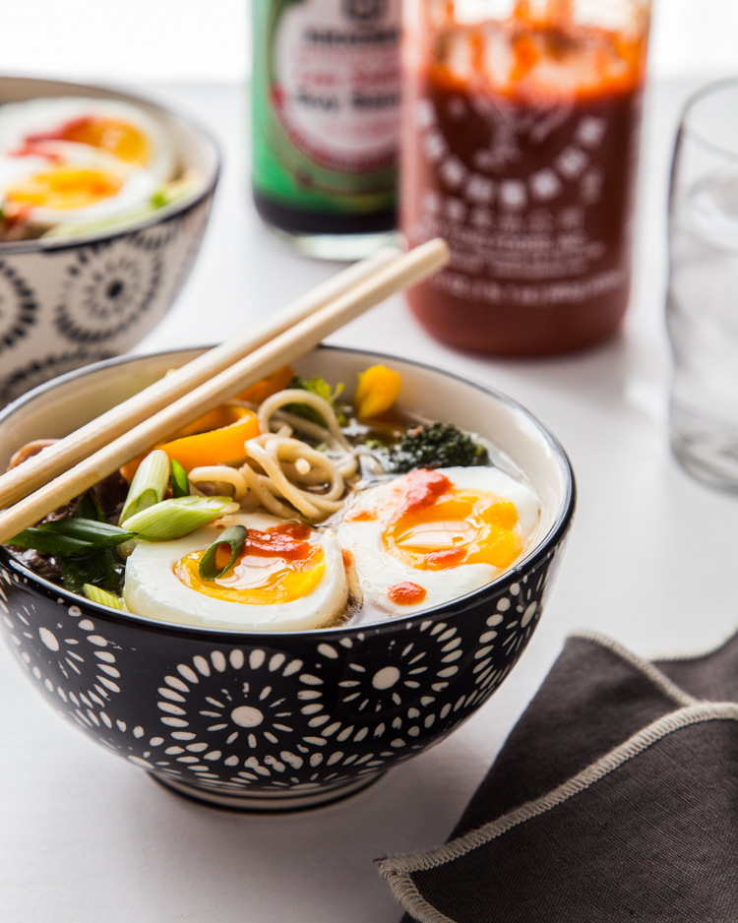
Does the gap between the lens and the broccoli floret at (435, 449) exceed 10in?
Answer: yes
More than 30in between the camera and the sliced green onion at (176, 517)?
Answer: no
Give me the depth of the soft boiled egg half at (251, 585). Measure in inches.
Answer: 15.9in
Taking the spot at (80, 451) as the closer one, how much farther is the spot at (560, 41)? Measure in inches.
Answer: 6.4in
Distance of the spot at (487, 245) from the lens? Measure in inches.
Answer: 24.6in
how far is it the broccoli floret at (435, 449) to the bowl foot base at (269, 798)
Measure in inches.
Answer: 4.2in
From this vantage point, how far off is the bowl foot base? Measure in inches.
Answer: 16.9in
How far is the soft boiled egg half at (251, 585) to the sliced green onion at (176, 517)? Measure in inches.
Answer: 1.0in
